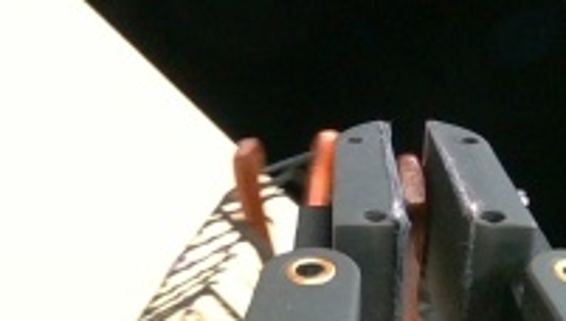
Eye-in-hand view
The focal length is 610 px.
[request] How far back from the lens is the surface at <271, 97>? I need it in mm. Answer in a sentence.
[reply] The z-distance from the camera to the surface at <271, 97> is 1531 millimetres.
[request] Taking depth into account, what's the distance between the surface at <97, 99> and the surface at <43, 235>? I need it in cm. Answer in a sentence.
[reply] The 3D distance between the surface at <97, 99> and the surface at <43, 235> comes to 17.9 centimetres.
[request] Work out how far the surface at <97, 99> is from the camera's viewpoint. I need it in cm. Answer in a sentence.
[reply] The distance between the lens and the surface at <97, 99> is 53.3 centimetres.
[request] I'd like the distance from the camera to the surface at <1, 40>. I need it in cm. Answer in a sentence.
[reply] Relative to the camera, the surface at <1, 40> sits at a depth of 51.9 centimetres.
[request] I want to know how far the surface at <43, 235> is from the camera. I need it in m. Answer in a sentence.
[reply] In this image, the depth of the surface at <43, 235> is roughly 0.382 metres.
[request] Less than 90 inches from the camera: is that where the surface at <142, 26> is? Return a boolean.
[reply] True
